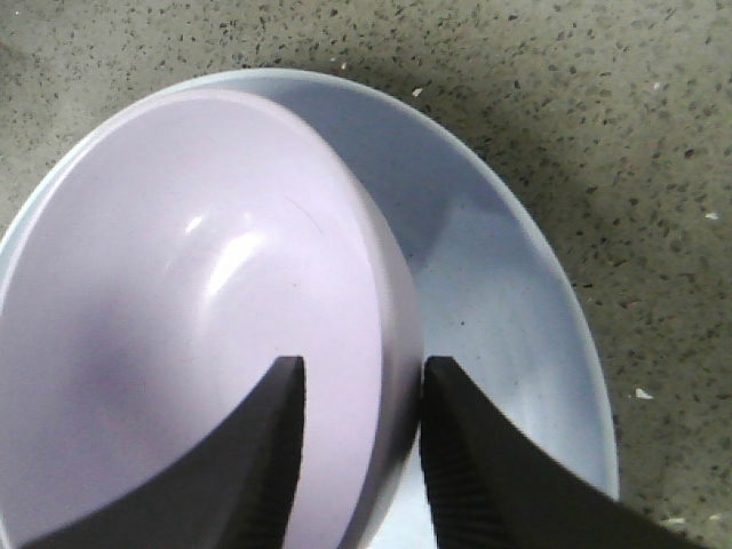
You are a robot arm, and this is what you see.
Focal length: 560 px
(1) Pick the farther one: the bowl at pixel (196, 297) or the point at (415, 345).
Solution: The bowl at pixel (196, 297)
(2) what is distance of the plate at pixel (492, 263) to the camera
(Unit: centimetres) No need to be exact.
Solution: Around 15 centimetres
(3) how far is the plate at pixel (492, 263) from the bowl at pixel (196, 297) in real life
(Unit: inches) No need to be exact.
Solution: Around 4 inches
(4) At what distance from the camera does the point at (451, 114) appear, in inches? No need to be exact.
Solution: Around 7 inches
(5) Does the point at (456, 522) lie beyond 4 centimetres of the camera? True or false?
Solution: True
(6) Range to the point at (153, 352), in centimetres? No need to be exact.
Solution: Around 19 centimetres
